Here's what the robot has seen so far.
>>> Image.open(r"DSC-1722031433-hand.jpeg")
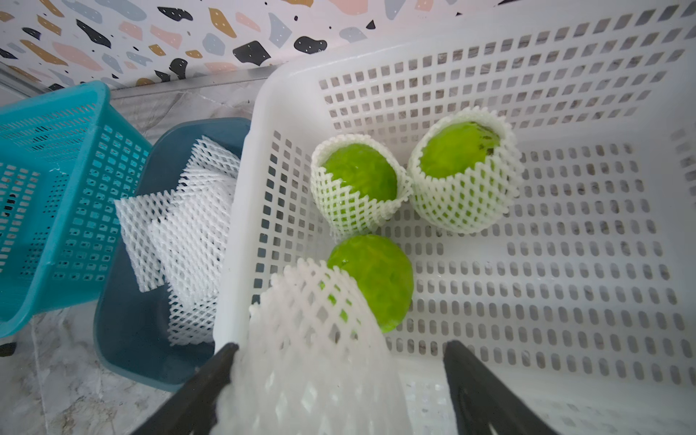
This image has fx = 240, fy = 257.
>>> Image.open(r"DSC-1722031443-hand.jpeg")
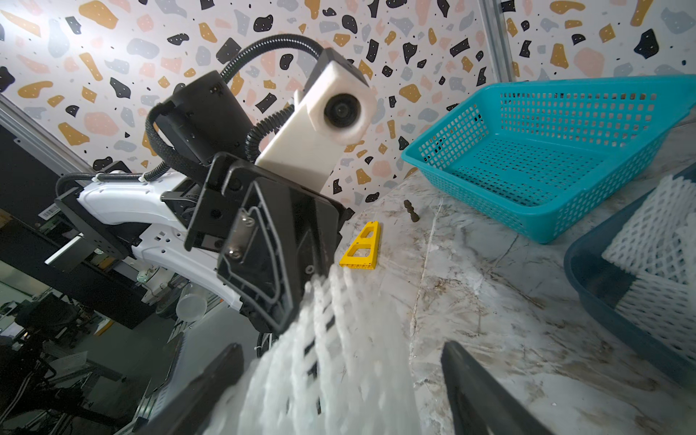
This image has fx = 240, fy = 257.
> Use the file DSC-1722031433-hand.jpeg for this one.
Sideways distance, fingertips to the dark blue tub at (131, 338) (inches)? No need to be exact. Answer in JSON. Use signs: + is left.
{"left_in": 9}
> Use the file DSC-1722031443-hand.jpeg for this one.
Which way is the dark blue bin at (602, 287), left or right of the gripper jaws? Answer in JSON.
{"value": "right"}
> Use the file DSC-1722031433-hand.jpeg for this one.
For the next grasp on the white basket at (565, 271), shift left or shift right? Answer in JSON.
{"value": "right"}
